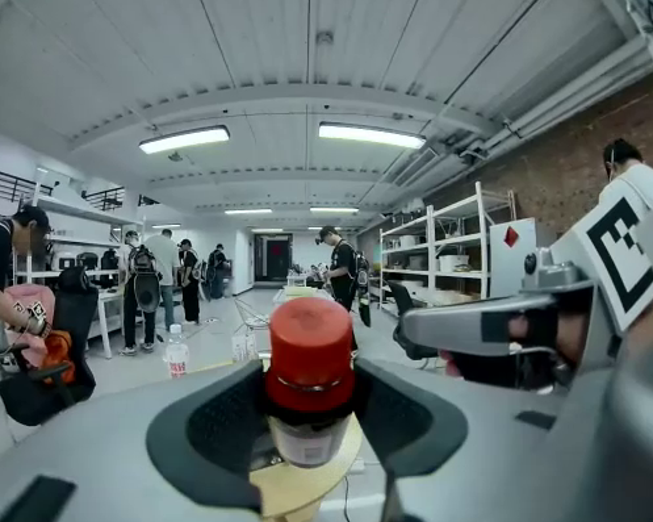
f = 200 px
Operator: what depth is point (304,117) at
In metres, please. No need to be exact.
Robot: About 2.10 metres.
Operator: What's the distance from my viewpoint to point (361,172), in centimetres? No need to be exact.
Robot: I'd estimate 362 centimetres.
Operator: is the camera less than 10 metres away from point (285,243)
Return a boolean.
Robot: true
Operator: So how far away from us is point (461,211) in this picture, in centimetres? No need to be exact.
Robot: I'd say 241 centimetres.
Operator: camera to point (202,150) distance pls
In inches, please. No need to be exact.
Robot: Close to 98 inches.
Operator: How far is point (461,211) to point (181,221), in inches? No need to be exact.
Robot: Around 247 inches, point to point.
